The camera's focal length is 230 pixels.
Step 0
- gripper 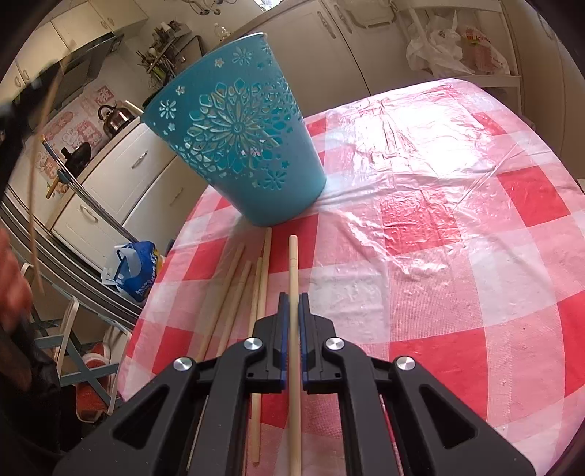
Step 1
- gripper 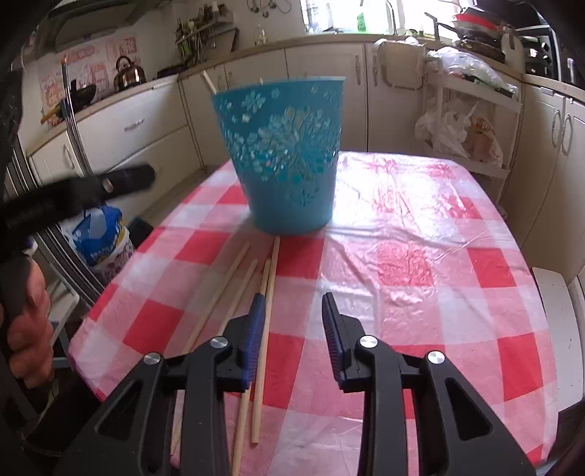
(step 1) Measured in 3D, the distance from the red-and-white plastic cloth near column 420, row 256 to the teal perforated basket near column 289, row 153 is 16.2 centimetres.
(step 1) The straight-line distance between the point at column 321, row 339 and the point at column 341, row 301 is 3.8 centimetres.
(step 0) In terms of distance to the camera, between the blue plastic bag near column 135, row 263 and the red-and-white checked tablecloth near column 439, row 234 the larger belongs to the blue plastic bag.
